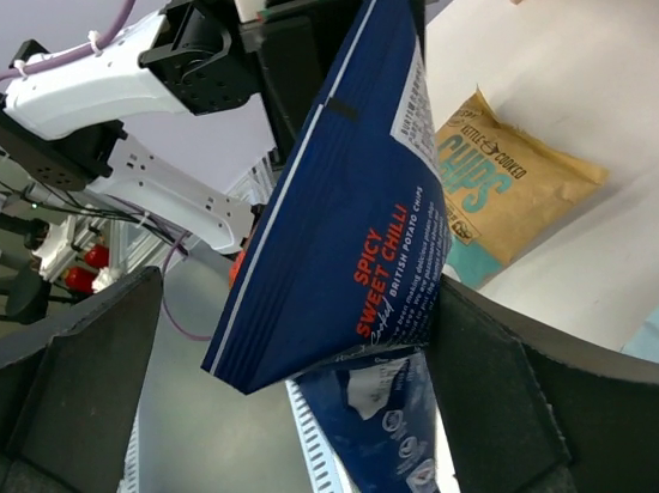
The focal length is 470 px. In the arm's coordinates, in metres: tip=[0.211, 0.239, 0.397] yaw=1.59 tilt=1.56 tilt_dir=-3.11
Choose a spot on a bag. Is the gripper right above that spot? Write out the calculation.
Bag: at (508, 184)
Going straight down, the gripper lands at: (597, 460)
Error right in the picture ≈ 0.026 m (measured parallel to the ground, though from here the point appears left of the landing spot)
Error up in the picture ≈ 0.239 m
Picture right, in the arm's axes = (cos(yaw), sin(yaw)) = (cos(1.59), sin(1.59)) = (-0.019, 1.000)
Picture up, in the arm's axes = (-sin(yaw), cos(yaw)) = (-1.000, -0.019)
Move = error right * picture right + error up * picture up = 0.026 * (-0.019, 1.000) + 0.239 * (-1.000, -0.019) = (-0.239, 0.021) m
New position = tip + move = (0.211, 0.239) + (-0.239, 0.021) = (-0.028, 0.260) m
Length of the move = sqrt((-0.239)^2 + 0.021^2) = 0.240 m
Lined up (within 0.02 m)? 0.240 >= 0.02, so no
